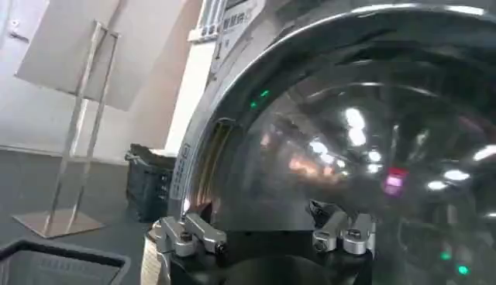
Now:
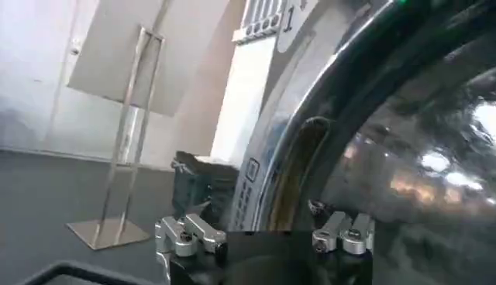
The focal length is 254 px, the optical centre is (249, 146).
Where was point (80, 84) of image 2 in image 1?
[29, 74]
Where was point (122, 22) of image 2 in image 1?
[76, 17]
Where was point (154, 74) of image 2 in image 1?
[109, 69]
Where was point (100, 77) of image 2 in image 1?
[52, 70]
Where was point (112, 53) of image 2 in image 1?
[66, 46]
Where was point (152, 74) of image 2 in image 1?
[107, 69]
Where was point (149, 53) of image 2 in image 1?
[104, 48]
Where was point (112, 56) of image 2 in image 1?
[66, 50]
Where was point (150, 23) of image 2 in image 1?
[106, 19]
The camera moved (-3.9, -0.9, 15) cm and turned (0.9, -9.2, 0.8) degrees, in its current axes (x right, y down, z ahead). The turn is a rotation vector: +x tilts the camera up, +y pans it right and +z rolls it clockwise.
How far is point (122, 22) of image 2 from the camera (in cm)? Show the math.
In image 1: (76, 17)
Lens distortion: small
Without the rotation = (76, 17) rotated by (-0.9, 9.2, -0.8) degrees = (130, 35)
Shift in y = 35 − 22 = 13 px
Pixels from centre = 35 − 146 = -111 px
Depth = (focal length × move down − pixels from centre × move ahead) / shift = (254 × (-0.9) − (-111) × 15) / 13 = (-228.6 − (-1665)) / 13 = 1436.4 / 13 = 110.5 cm
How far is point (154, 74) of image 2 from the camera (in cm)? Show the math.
In image 1: (109, 69)
Lens distortion: small
Without the rotation = (109, 69) rotated by (-0.9, 9.2, -0.8) degrees = (158, 80)
Shift in y = 80 − 74 = 6 px, too small to triangulate
Depth by eye ≈ 133.1 cm
